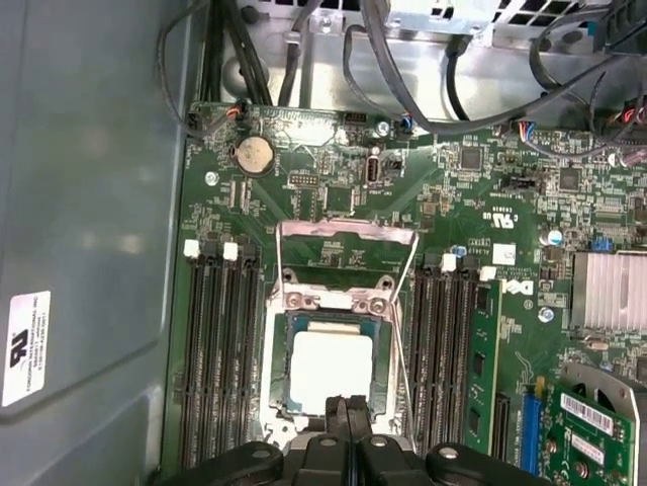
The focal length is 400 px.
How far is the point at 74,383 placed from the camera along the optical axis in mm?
139

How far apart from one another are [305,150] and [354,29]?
0.216 ft

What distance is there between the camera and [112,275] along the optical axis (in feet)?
0.53

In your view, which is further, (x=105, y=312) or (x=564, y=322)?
(x=564, y=322)

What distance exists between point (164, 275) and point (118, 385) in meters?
0.06

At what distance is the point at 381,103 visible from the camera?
0.24m

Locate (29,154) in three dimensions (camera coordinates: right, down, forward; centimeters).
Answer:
(-8.1, -2.6, 11.0)

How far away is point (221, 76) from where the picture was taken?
0.24 meters

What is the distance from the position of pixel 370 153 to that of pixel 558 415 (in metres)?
0.17

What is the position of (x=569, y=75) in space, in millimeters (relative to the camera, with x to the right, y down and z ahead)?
(154, -106, 246)

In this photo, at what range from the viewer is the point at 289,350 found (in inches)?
8.59

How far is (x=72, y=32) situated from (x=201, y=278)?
0.13 meters

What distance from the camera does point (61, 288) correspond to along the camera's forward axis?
0.420 ft

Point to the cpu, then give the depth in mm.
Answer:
[330,369], 216 mm

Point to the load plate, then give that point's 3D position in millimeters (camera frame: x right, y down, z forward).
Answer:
[350,243], at (16, -2, 226)

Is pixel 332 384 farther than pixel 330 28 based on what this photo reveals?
No

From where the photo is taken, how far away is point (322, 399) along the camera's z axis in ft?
0.70

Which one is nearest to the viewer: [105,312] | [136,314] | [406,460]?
[406,460]

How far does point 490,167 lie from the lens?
22.9 centimetres
